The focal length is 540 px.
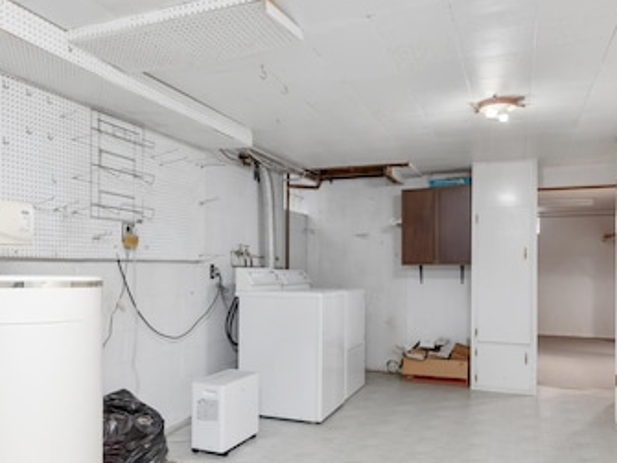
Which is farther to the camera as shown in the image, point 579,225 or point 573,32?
point 579,225

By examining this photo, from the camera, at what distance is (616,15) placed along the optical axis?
102 inches

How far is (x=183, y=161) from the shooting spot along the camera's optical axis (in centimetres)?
435

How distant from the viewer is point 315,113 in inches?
157

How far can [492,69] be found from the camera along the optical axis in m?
3.21

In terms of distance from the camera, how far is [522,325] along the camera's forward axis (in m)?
5.52

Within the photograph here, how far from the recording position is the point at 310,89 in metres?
3.47

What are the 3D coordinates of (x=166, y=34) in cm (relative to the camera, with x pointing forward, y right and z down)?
(254, -66, -89)

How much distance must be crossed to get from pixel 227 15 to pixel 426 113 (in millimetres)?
2045

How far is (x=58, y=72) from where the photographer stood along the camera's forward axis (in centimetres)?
280

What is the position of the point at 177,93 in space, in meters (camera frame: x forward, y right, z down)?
(3.50, -0.85, -0.86)

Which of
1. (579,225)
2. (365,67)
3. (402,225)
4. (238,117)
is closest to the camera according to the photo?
(365,67)

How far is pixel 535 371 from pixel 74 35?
500cm

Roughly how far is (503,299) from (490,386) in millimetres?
913

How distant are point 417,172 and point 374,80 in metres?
3.10

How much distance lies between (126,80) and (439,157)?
342cm

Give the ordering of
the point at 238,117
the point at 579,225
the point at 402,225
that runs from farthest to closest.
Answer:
the point at 579,225, the point at 402,225, the point at 238,117

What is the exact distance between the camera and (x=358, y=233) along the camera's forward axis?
677cm

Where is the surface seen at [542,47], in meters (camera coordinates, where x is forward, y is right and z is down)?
(2.92, 1.17, -0.91)

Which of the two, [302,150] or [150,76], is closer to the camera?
[150,76]

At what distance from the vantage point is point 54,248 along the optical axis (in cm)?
299

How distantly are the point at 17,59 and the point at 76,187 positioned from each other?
81 centimetres
